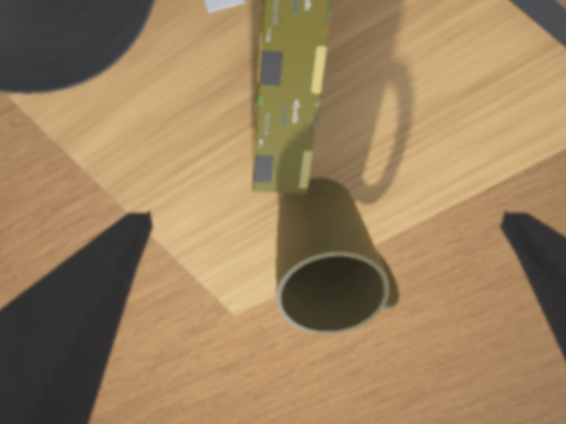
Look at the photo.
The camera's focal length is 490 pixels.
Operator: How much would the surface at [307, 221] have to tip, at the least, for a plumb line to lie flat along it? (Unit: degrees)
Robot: Approx. 3 deg.
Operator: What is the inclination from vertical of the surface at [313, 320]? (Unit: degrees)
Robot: Approx. 2 deg.
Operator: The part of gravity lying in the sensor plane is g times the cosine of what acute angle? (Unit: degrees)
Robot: Approx. 54 deg.
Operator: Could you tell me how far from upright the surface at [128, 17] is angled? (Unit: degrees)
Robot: Approx. 34 deg.
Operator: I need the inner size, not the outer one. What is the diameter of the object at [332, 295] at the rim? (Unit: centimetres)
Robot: Approx. 6.6 cm.
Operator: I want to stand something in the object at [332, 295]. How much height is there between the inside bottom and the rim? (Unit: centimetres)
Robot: Approx. 8.7 cm.
